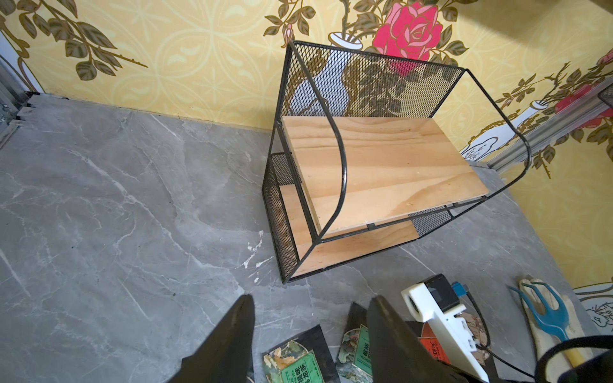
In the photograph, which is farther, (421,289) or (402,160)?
(402,160)

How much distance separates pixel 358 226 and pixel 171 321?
0.255m

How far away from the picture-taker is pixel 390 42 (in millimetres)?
384

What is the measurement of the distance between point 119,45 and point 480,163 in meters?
0.971

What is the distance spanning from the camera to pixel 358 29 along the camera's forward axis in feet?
1.179

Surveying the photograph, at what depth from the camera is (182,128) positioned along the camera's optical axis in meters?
0.414

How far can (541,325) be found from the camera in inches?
16.17

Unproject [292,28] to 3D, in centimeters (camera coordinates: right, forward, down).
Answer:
(-2.5, 34.6, -23.9)

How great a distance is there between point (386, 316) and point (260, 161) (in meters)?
0.387

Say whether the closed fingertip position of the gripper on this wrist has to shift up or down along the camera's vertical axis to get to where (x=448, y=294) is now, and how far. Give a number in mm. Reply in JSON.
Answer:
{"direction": "down", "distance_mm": 69}

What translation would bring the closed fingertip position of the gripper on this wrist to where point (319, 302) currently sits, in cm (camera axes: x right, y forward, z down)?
(1.7, 23.3, 11.7)

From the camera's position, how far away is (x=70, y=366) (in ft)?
0.731

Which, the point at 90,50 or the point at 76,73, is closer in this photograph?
the point at 90,50

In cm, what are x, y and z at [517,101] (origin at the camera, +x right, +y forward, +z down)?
(52.3, 53.3, -19.7)

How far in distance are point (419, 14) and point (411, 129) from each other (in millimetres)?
179

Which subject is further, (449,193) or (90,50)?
(90,50)

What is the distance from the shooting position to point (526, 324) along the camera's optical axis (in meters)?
0.421

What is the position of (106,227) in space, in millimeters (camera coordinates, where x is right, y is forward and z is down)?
(-280, 295, 54)

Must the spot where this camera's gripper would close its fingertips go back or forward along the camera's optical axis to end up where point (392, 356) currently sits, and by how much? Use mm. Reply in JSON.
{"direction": "back", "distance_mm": 26}

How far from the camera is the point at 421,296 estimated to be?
9.75 inches

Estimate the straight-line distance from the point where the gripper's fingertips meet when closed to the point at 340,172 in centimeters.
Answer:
17.6

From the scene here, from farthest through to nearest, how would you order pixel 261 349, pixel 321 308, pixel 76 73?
pixel 76 73, pixel 321 308, pixel 261 349

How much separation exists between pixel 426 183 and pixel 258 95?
1.123ft

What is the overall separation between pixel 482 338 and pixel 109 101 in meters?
0.798

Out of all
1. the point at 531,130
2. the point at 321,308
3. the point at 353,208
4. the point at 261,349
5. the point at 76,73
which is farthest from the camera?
the point at 531,130

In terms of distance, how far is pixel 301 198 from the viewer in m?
0.226

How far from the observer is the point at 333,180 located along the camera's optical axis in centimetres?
24.3
